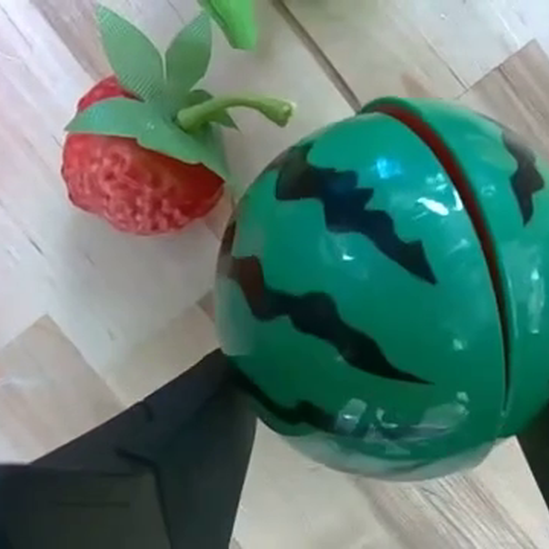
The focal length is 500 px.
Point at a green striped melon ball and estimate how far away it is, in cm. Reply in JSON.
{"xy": [388, 275], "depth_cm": 6.5}
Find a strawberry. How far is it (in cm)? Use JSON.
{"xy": [128, 170], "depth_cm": 9.0}
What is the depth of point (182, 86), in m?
0.097
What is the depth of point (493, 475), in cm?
12.4
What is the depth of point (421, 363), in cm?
6.5
